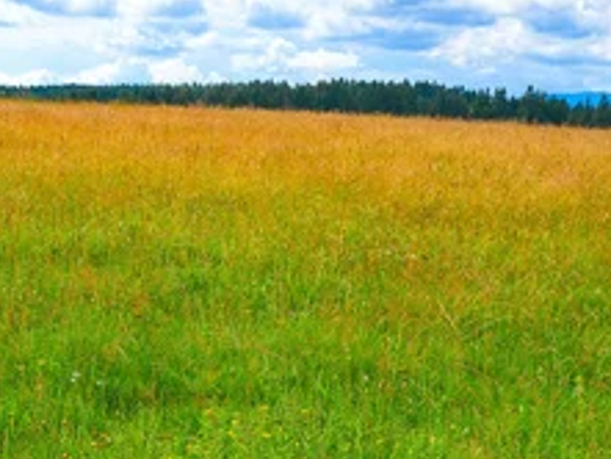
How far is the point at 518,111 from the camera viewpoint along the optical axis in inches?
3157

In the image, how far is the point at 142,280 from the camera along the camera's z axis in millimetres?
6932

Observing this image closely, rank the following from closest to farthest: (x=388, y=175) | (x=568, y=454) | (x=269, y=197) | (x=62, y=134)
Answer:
(x=568, y=454), (x=269, y=197), (x=388, y=175), (x=62, y=134)

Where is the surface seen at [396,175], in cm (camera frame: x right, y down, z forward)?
(117, -71, 1192)

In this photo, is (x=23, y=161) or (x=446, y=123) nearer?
(x=23, y=161)

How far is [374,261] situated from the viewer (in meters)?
7.92

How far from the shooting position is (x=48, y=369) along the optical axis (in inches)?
199

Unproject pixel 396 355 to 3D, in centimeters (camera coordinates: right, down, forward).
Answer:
(55, 79, 564)

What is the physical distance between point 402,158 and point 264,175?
3212 millimetres

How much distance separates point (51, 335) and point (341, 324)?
1974mm

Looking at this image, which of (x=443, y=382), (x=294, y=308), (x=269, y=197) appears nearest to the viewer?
(x=443, y=382)

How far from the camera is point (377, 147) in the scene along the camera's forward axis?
51.2 feet

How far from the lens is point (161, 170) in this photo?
36.7ft

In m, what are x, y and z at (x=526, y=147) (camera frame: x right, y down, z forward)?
(4.15, -1.55, 17.59)

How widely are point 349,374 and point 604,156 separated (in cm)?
1300

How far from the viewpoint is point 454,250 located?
837 centimetres

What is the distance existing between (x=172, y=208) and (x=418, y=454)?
559 centimetres

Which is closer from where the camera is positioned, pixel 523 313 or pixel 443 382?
pixel 443 382

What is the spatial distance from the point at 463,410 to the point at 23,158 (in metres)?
8.30

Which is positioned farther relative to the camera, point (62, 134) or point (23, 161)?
point (62, 134)

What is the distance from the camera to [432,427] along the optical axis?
4.57m

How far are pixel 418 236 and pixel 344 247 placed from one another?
905mm

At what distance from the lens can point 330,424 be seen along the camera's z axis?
4.45 m
